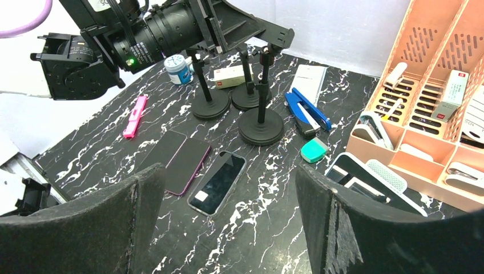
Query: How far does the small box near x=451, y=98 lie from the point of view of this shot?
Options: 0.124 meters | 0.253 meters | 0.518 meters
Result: 0.518 meters
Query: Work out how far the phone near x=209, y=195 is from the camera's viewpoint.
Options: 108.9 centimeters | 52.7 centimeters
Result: 52.7 centimeters
